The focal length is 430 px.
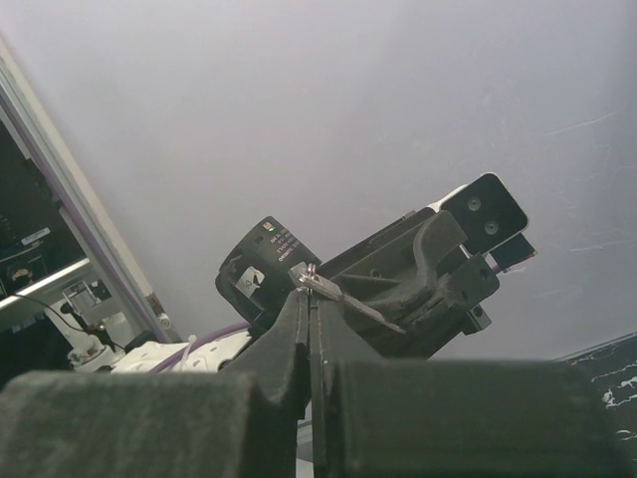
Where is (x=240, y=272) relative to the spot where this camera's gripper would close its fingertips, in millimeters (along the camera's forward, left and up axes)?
(144, 51, -2)

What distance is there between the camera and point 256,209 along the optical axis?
67.0 cm

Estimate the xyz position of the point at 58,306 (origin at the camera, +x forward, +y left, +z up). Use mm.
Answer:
(835, 509, -131)

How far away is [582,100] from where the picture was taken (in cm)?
60.3

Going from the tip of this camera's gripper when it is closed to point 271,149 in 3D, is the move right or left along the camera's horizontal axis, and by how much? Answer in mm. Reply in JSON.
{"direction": "left", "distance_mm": 68}

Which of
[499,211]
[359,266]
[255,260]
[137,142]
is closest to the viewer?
[359,266]

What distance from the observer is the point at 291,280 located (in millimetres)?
285

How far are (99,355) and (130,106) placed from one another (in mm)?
922

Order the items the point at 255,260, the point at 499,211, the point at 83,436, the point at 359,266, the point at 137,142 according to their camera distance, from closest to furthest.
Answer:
the point at 83,436 < the point at 359,266 < the point at 499,211 < the point at 255,260 < the point at 137,142

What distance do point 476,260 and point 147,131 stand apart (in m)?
0.56

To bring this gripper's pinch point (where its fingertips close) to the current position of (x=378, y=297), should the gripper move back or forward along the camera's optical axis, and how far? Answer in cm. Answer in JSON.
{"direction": "forward", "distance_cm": 4.5}

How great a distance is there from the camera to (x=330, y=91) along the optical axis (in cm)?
61.4

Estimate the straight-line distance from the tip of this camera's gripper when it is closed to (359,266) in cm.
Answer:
7.3

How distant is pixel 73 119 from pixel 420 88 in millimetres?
512

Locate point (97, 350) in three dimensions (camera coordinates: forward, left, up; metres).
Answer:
(1.276, 0.662, -0.332)

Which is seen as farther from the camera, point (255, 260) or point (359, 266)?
point (255, 260)

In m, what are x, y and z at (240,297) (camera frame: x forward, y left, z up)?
(0.302, 0.055, -0.041)

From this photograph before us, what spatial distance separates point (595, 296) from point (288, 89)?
0.58m

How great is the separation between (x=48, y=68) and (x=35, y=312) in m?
0.46

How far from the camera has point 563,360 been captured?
2.173 feet

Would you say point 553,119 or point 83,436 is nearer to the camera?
point 83,436

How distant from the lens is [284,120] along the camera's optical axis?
62.8 cm

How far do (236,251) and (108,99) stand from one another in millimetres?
471

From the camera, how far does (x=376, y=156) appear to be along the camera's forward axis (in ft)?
2.09

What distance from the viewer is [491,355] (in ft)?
2.39

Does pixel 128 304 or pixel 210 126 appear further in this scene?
pixel 128 304

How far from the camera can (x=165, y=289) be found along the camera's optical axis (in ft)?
2.35
